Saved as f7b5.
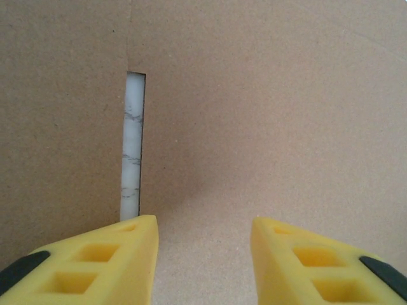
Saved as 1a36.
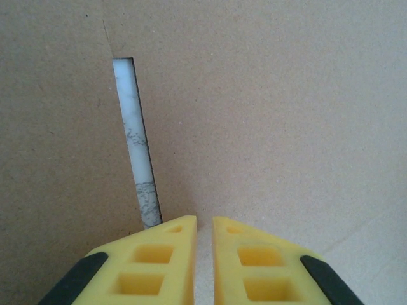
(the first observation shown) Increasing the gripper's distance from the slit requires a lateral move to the right.
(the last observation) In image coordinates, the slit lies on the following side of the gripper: left.
